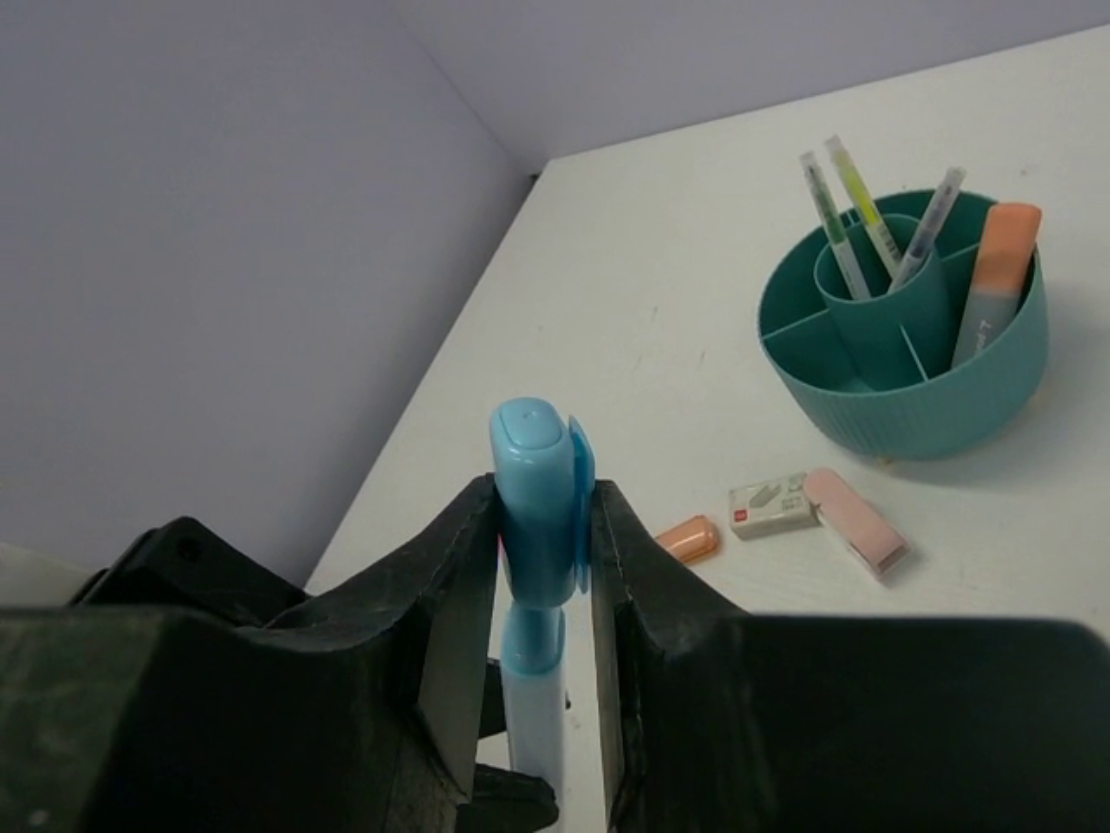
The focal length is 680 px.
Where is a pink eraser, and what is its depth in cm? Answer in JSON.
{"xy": [854, 519], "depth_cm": 38.3}
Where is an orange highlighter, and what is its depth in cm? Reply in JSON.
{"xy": [1012, 226], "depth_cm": 33.7}
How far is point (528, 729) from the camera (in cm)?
16.0
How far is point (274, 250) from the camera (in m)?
0.717
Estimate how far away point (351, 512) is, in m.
0.741
